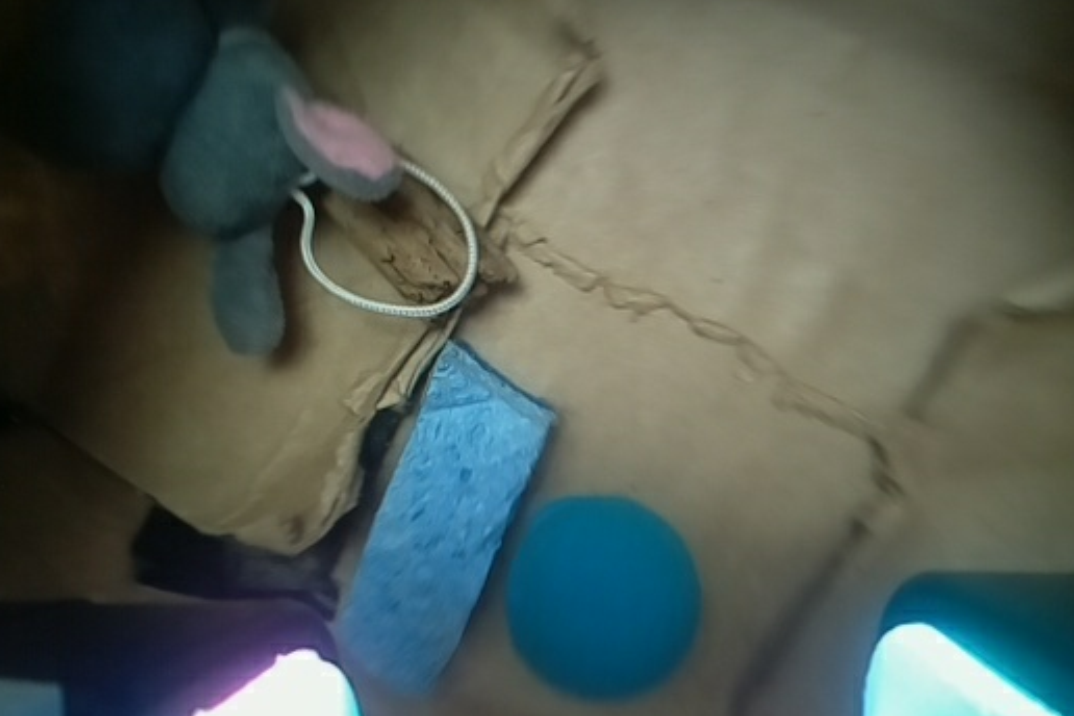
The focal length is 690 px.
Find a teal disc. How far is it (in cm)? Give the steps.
Position in the image: (606, 596)
Edge pixels: (604, 496), (604, 700)
Apparent size = 700 − 496 = 204 px
Physical size ≈ 4.9 cm
Depth = focal length × physical size / apparent size = 690 × 4.9 / 204 = 16.6 cm
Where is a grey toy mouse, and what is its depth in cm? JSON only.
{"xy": [252, 136], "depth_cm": 12.2}
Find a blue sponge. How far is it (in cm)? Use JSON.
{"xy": [442, 510], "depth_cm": 14.0}
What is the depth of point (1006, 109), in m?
0.143
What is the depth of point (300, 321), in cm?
15.8
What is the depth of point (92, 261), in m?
0.158
